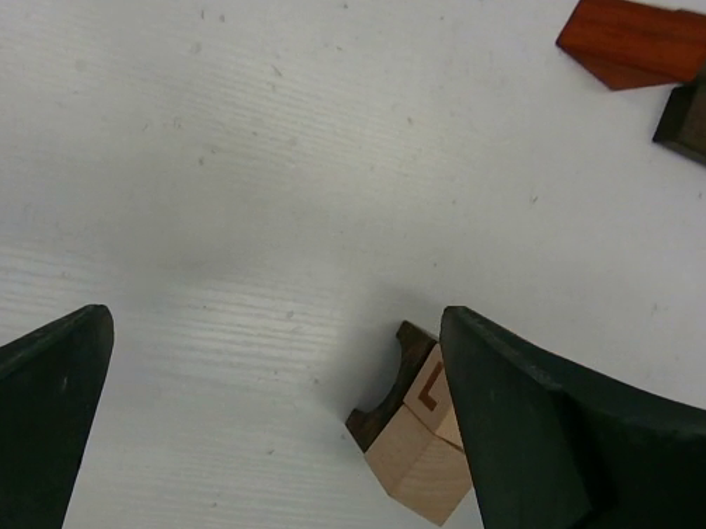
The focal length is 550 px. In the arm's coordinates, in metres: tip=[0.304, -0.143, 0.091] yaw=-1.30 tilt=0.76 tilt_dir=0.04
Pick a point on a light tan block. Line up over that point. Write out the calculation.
Light tan block: at (421, 470)
Going straight down, the gripper lands at: (233, 286)
Offset right in the image ≈ 0.067 m
Offset up in the image ≈ -0.066 m
Image right, in the arm's axes = (cos(yaw), sin(yaw)) = (cos(-1.30), sin(-1.30)) = (0.267, -0.964)
Image up, in the arm's axes = (-sin(yaw), cos(yaw)) = (0.964, 0.267)
Move = offset right × image right + offset up × image up = 0.067 × (0.267, -0.964) + (-0.066) × (0.964, 0.267) = (-0.046, -0.082) m
Goal = tip + move = (0.304, -0.143) + (-0.046, -0.082) = (0.258, -0.225) m
Length of the move = √((-0.046)² + (-0.082)²) = 0.094 m
Lined up before moving (within 0.02 m)? 0.094 ≥ 0.02, so no
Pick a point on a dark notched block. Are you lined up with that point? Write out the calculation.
Dark notched block: at (699, 126)
Going straight down, the gripper lands at: (233, 286)
Offset right in the image ≈ 0.229 m
Offset up in the image ≈ 0.076 m
Image right, in the arm's axes = (cos(yaw), sin(yaw)) = (cos(-1.30), sin(-1.30)) = (0.267, -0.964)
Image up, in the arm's axes = (-sin(yaw), cos(yaw)) = (0.964, 0.267)
Move = offset right × image right + offset up × image up = 0.229 × (0.267, -0.964) + 0.076 × (0.964, 0.267) = (0.134, -0.200) m
Goal = tip + move = (0.304, -0.143) + (0.134, -0.200) = (0.438, -0.343) m
Length of the move = √(0.134² + (-0.200)²) = 0.241 m
Lined up (within 0.02 m)? 0.241 ≥ 0.02, so no
